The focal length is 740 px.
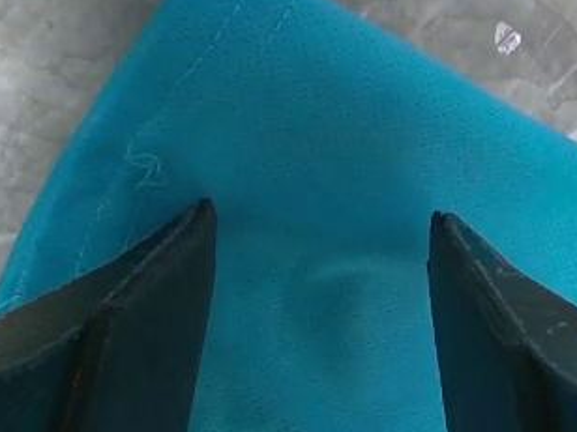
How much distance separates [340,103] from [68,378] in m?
0.088

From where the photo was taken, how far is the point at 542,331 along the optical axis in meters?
0.086

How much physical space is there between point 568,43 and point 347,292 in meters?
0.076

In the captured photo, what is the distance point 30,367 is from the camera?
7.3 centimetres

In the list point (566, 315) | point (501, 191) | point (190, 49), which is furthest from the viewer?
point (501, 191)

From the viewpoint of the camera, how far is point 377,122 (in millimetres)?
154

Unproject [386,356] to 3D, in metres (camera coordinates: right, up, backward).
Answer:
(0.023, -0.033, -0.176)

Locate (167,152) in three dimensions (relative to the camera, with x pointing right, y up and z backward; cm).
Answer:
(-2.4, 1.3, -14.8)

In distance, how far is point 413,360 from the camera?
0.178m

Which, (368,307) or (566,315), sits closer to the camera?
(566,315)

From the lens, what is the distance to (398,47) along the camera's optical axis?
0.496 feet

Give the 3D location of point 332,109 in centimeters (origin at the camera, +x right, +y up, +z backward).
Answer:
(0.9, 2.2, -15.1)

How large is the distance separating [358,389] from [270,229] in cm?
4.7

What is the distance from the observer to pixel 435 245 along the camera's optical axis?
0.143 metres

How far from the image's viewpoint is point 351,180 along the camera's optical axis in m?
0.157

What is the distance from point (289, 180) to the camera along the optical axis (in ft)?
0.508

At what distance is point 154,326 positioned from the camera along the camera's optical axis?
111mm

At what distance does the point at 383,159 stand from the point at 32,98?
7.1 cm

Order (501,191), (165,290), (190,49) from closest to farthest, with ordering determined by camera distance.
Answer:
(165,290), (190,49), (501,191)

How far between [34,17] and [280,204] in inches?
2.37

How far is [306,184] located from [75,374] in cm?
8.2

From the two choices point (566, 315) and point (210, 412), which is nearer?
point (566, 315)
